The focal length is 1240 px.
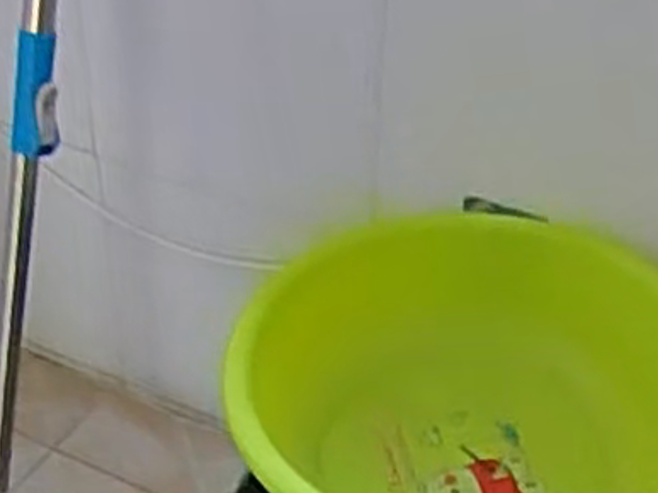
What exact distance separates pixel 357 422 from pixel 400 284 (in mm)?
115

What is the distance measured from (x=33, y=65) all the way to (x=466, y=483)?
0.459 metres

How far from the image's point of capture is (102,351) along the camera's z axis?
1.412 metres

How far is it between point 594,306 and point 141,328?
60.8cm

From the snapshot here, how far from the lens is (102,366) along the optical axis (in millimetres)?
1425

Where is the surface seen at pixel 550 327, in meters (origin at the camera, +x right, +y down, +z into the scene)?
(0.163, 0.061, 0.929)

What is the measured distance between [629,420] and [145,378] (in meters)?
0.658

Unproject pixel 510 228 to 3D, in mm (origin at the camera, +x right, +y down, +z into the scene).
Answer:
(136, -12, 948)

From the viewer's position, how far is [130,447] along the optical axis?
1.363 meters

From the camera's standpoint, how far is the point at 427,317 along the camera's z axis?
944 mm

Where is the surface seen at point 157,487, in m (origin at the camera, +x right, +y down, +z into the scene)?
(-0.184, 0.258, 1.310)

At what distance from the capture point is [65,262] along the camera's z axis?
1353 millimetres

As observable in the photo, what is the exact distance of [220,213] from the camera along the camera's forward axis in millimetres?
1239

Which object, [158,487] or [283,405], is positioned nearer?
[283,405]

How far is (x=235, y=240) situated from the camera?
1.243 m

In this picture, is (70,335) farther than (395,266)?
Yes

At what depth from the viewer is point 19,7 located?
1.193 meters

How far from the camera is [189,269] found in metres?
1.281

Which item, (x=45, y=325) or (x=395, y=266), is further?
(x=45, y=325)

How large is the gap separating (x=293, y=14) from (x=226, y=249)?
27.8cm

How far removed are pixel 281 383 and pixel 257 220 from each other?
287 mm
